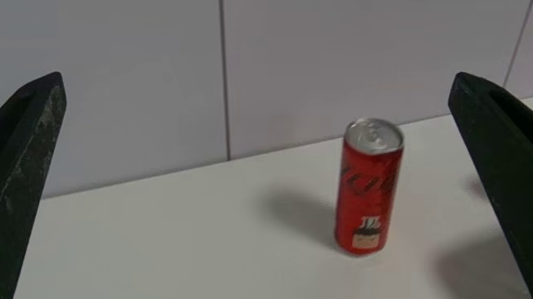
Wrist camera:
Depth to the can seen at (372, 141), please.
18.9 in.
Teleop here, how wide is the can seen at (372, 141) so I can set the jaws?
2.0 in.
